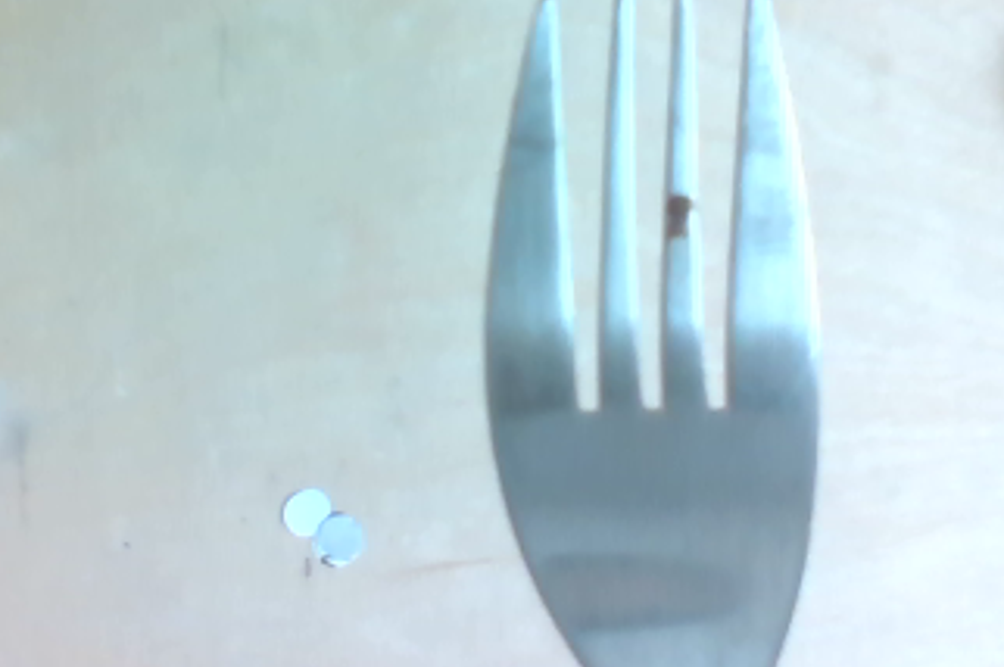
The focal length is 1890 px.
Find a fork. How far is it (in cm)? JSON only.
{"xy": [659, 522], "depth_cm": 33.8}
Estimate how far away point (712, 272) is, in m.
0.346
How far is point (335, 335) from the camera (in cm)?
34.7
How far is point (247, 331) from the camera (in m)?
0.347
